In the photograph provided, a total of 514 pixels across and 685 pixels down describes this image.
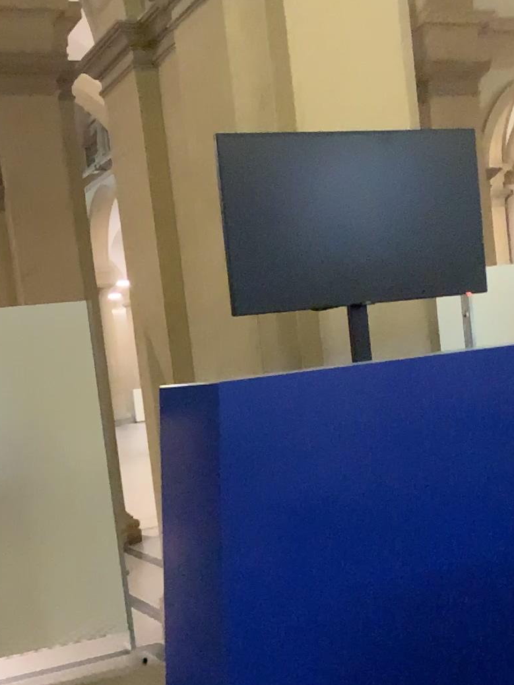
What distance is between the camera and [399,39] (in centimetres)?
458

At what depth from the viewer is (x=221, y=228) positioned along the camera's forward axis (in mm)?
3262

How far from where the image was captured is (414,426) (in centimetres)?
311

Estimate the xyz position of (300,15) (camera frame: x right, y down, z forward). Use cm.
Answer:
(17, -130, 435)

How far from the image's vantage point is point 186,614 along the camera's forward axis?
2977mm

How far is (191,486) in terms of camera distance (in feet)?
9.76

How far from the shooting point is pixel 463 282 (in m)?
3.52

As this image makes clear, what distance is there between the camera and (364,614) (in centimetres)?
300

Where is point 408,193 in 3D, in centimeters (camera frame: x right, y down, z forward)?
(49, -47, 342)

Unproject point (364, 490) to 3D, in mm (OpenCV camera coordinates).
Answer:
(311, 428, 3021)

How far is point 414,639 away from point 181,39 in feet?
9.12

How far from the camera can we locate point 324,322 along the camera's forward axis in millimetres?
4141

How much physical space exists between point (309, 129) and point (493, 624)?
2178 mm

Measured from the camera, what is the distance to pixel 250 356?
4434 mm
